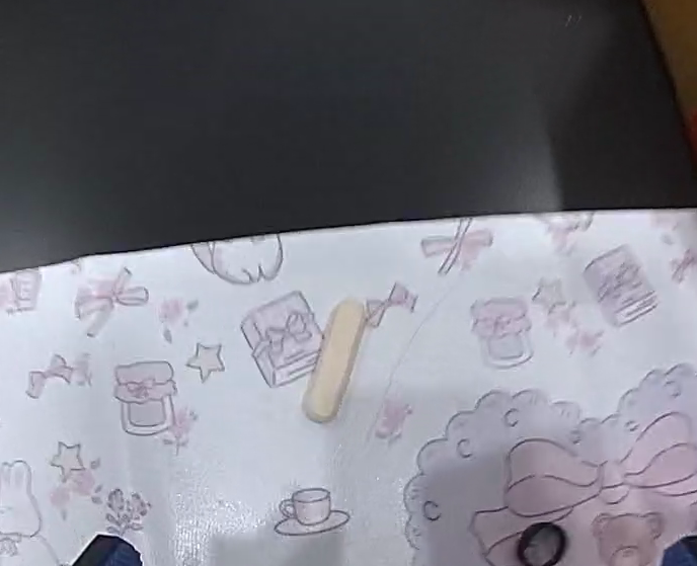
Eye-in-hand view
Query: How far apart, point to point, are the point at <178, 517> and the point at <553, 203> in millimeters?
Result: 268 mm
Query: I need to know: is the point at <155, 185> over 700 mm from the camera? (Y/N)
Result: N
Query: How much deeper does the point at <1, 118> sit in the image than the point at <178, 517> in millimeters?
Result: 70 mm
Query: how far the point at <214, 355> from the point at <155, 185>
In millimeters, please.
Result: 104 mm
Query: dist the point at <1, 118> to the point at <552, 156> in millimeters?
Result: 348 mm
Query: Distance from camera to the point at <552, 156>: does it exceed 620 mm? (Y/N)
Result: N
